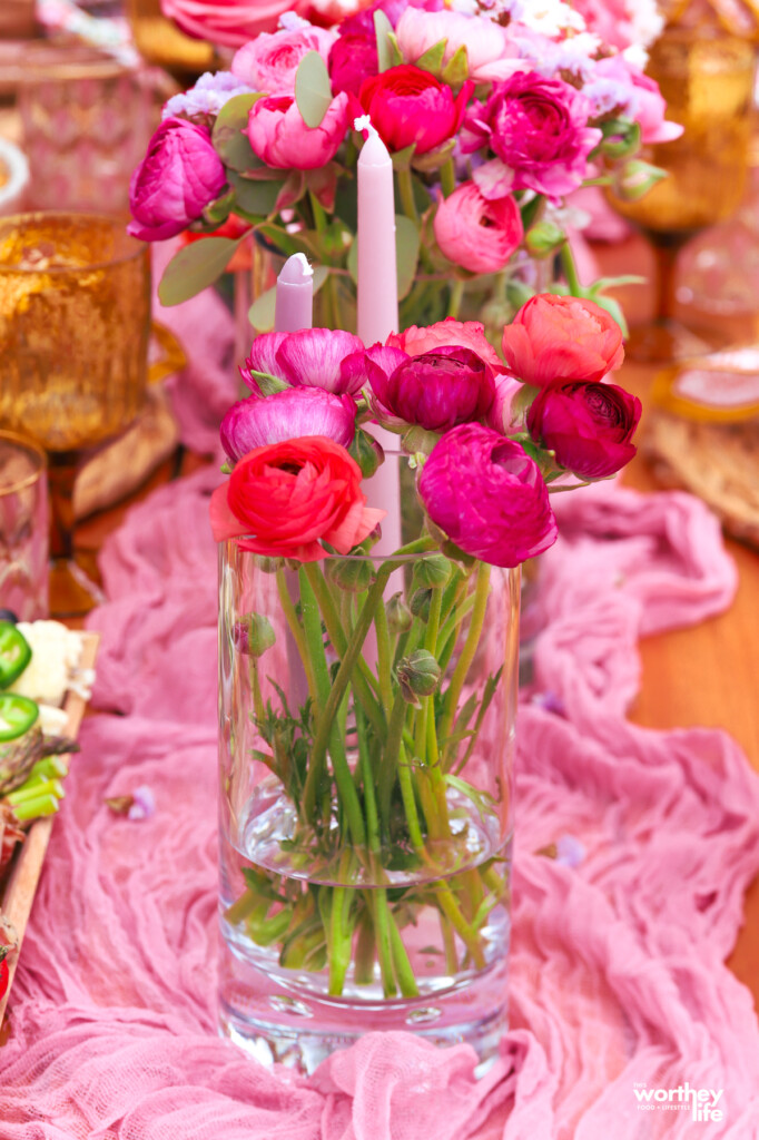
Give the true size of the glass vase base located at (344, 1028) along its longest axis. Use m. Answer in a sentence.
Along its longest axis, the glass vase base located at (344, 1028) measures 0.106 m.
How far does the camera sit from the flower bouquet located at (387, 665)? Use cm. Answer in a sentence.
The z-distance from the camera to the flower bouquet located at (387, 665) is 67.4 cm.
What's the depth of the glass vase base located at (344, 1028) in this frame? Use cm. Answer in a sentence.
Measured from the camera, the glass vase base located at (344, 1028) is 73.4 cm away.
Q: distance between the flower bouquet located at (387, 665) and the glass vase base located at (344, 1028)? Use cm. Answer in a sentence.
The flower bouquet located at (387, 665) and the glass vase base located at (344, 1028) sit about 14.8 cm from each other.
